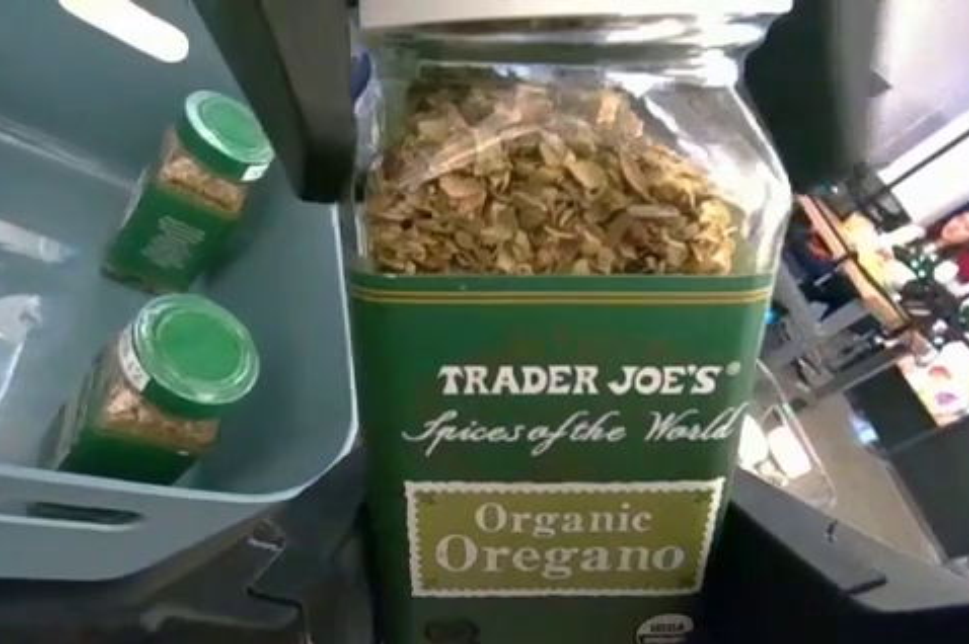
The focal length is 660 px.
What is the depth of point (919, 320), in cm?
333.2
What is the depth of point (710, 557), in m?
0.079
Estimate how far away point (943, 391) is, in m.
3.473
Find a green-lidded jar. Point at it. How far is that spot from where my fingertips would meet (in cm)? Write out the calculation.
Where the fingertips would meet: at (542, 471), depth ≈ 10.9 cm
Green-lidded jar: at (217, 150), depth ≈ 30.4 cm
Forward = object depth - fingertip depth = 30.4 - 10.9 = 19.5 cm
Right of the fingertips ≈ -13.1 cm
Down from the fingertips ≈ -11.5 cm
Distance = √(forward² + right² + down²) = √(19.5² + (-13.1)² + (-11.5)²) = 26.2 cm
